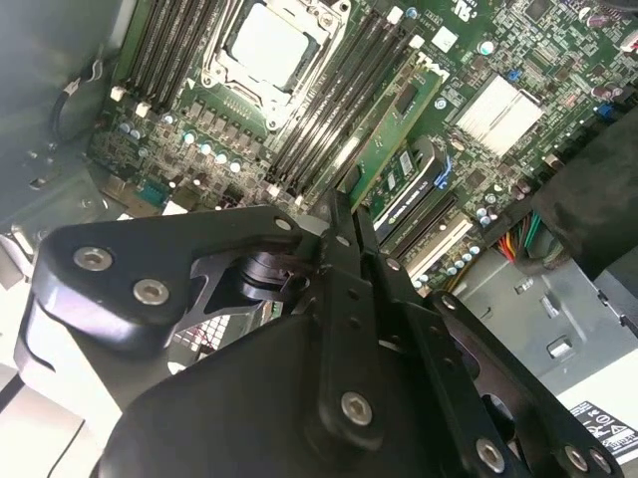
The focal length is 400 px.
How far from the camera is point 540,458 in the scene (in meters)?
0.08

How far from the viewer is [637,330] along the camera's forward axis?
20.1 cm

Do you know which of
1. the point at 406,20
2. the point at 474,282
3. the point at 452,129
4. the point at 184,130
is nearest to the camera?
the point at 406,20

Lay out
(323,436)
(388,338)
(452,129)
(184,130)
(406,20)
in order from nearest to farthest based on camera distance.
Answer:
(323,436), (388,338), (406,20), (452,129), (184,130)

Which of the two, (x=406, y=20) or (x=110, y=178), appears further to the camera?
(x=110, y=178)

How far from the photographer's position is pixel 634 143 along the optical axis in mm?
229

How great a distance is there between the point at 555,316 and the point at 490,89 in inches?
6.08

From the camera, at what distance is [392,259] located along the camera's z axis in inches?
5.41

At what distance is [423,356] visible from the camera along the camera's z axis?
0.283 ft

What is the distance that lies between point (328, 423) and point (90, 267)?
51mm

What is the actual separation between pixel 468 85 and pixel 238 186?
191mm

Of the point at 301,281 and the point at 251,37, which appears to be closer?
the point at 301,281

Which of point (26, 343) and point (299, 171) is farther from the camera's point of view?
point (299, 171)

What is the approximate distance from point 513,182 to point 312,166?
0.518 ft

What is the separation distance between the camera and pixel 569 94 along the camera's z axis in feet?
0.89

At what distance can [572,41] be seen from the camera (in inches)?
9.97

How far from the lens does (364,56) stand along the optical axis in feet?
0.88

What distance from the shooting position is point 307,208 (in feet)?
1.10

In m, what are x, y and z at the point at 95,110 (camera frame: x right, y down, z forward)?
(-0.169, -0.096, 0.296)

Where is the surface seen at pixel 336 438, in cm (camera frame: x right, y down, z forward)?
(0.3, 3.1, 6.0)

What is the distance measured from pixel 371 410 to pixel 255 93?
26.2 cm

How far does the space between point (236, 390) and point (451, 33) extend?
0.27 meters

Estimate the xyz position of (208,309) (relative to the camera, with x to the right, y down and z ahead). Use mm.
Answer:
(-28, 19, 103)
